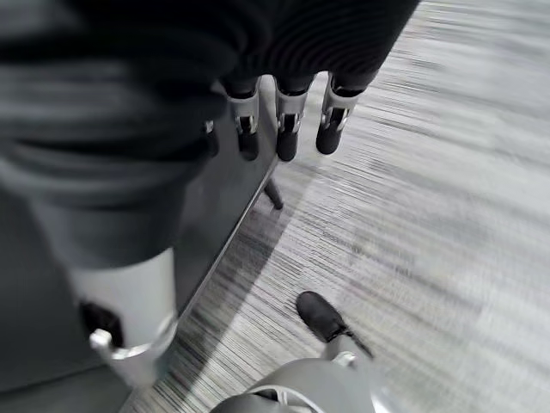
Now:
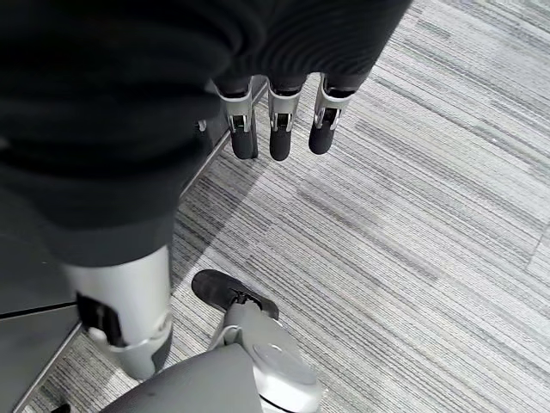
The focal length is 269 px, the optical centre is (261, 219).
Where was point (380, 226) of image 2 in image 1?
[410, 260]
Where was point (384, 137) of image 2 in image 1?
[401, 173]
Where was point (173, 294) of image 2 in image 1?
[221, 341]
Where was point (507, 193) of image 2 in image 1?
[541, 211]
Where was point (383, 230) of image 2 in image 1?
[414, 263]
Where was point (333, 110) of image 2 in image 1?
on the gripper
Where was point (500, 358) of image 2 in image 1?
out of view
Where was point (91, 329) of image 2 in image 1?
on the gripper
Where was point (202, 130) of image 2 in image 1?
on the gripper
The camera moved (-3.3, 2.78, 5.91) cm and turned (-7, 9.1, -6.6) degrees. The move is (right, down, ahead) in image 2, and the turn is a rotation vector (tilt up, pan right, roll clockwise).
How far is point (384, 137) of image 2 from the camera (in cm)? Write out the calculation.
Same point in image 1: (401, 173)
Lens distortion: small
Without the rotation = (401, 173) rotated by (7, -9.1, 6.6) degrees = (359, 156)
Shift in x = 359 - 384 = -25 px
Pixels from centre = 359 - 261 = 98 px
Depth = (focal length * move right - pixels from centre * move ahead) / shift = (269 * (-3.3) - 98 * 5.91) / (-25) = (-887.7 - 579.18) / (-25) = -1466.88 / (-25) = 58.7 cm
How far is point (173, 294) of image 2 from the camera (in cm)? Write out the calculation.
Same point in image 1: (221, 341)
Lens distortion: small
Without the rotation = (221, 341) rotated by (7, -9.1, 6.6) degrees = (167, 300)
Shift in x = 167 - 173 = -6 px, too small to triangulate
Estimated depth: about 54.8 cm
